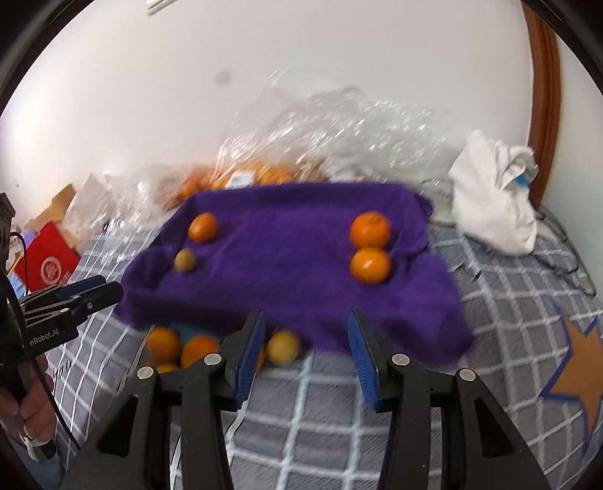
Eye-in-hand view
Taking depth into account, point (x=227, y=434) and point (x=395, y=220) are 28.2 cm apart.
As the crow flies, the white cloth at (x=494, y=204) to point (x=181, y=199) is 50.6 cm.
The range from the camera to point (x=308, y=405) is 14.4 cm.
